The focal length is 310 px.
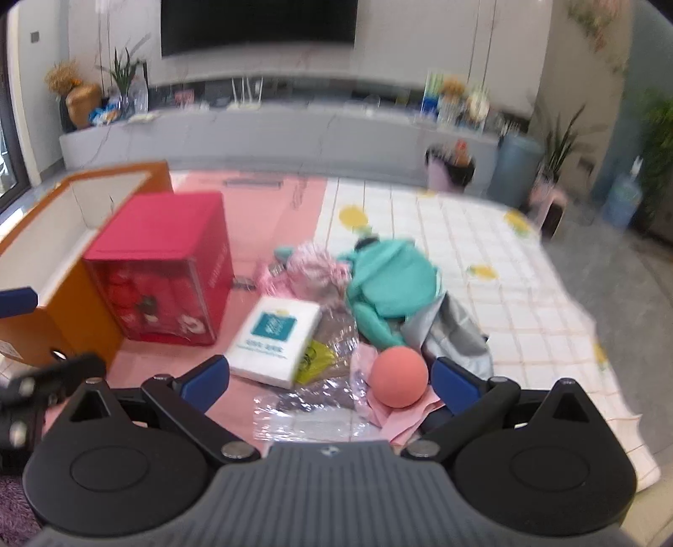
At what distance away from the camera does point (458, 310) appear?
0.275 meters

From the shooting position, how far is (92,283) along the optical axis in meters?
0.235

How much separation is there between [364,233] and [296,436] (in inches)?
11.91

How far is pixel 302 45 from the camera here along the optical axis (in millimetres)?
1375

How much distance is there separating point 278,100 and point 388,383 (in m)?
1.795

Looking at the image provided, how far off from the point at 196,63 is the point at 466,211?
6.086ft

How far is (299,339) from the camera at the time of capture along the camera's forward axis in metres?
0.284

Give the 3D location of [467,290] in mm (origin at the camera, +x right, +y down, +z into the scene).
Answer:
(170, 8, 376)

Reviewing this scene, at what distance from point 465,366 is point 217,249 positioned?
0.263 metres

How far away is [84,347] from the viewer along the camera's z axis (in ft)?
0.728

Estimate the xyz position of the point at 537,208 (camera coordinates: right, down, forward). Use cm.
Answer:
(108.2, -40.6, 138.9)

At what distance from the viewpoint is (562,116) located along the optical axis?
4.640 ft

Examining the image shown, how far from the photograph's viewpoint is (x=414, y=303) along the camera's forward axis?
312mm

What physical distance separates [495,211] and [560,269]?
2.903 ft

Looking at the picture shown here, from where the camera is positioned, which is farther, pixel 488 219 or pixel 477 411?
pixel 488 219

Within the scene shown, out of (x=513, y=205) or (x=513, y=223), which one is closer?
(x=513, y=223)

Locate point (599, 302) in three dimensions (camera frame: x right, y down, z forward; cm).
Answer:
(113.2, 7.4, 98.9)

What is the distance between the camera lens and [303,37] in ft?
4.194

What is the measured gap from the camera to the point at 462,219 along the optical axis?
507mm

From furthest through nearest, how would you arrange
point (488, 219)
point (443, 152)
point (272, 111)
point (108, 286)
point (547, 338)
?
point (272, 111), point (443, 152), point (488, 219), point (547, 338), point (108, 286)

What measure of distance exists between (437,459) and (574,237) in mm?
1873

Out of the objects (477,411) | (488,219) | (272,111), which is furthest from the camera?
(272,111)

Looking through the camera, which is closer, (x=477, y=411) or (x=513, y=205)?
(x=477, y=411)
